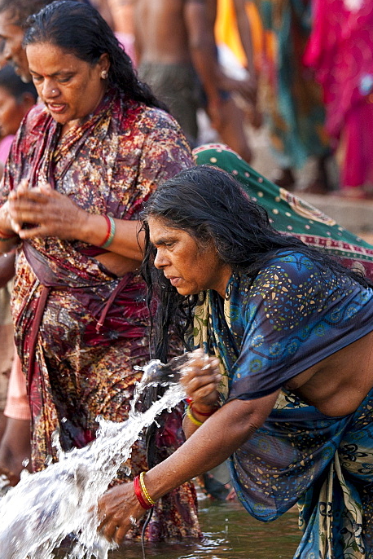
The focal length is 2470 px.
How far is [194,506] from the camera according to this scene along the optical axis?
8.73m

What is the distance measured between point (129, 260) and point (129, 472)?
29.7 inches

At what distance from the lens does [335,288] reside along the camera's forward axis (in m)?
6.85

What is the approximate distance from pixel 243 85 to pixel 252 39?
1.45 meters

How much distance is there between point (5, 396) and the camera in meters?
11.0

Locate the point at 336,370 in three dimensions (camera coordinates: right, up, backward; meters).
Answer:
(0.43, -0.26, -7.03)

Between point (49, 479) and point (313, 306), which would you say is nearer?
point (313, 306)

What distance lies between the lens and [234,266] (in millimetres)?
6881

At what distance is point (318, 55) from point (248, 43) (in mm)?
871

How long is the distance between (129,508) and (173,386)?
1035mm

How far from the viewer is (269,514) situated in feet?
24.4

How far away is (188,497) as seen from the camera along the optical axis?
865cm

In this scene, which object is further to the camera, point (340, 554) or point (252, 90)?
point (252, 90)

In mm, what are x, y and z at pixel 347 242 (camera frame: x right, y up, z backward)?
(580, 134, -8912)

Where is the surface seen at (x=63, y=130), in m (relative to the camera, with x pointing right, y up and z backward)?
(-0.42, 0.51, -8.46)

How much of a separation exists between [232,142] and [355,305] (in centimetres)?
1064

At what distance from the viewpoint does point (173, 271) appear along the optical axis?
690 centimetres

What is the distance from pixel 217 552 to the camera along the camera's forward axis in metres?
8.57

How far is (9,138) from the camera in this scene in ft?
37.8

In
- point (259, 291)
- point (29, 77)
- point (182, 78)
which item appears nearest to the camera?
point (259, 291)

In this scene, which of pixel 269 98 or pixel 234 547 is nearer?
pixel 234 547

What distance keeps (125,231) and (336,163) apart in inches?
477

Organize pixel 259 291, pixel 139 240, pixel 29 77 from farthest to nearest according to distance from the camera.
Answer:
pixel 29 77
pixel 139 240
pixel 259 291
